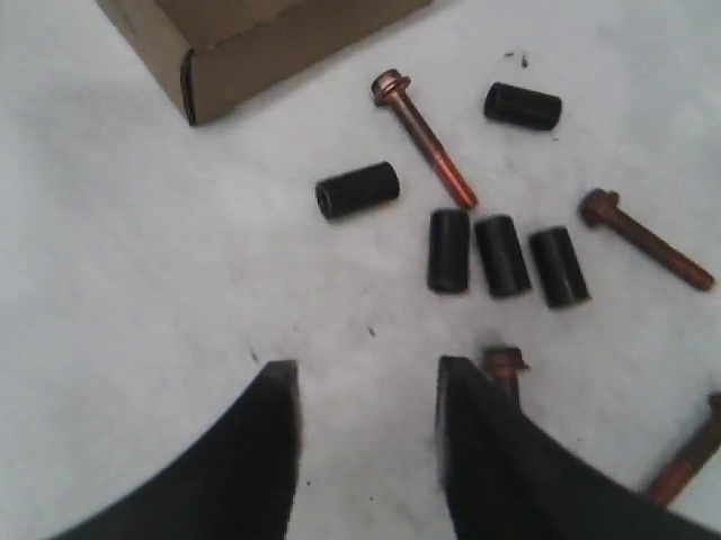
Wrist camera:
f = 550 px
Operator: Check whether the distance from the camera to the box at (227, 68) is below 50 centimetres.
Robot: Yes.
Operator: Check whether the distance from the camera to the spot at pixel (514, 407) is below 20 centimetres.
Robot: Yes.
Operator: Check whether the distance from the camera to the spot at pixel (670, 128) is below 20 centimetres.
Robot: No.
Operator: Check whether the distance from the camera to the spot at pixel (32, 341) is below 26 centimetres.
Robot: Yes.
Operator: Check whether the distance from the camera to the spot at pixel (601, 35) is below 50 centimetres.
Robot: Yes.
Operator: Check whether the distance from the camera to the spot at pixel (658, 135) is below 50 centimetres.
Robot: Yes.
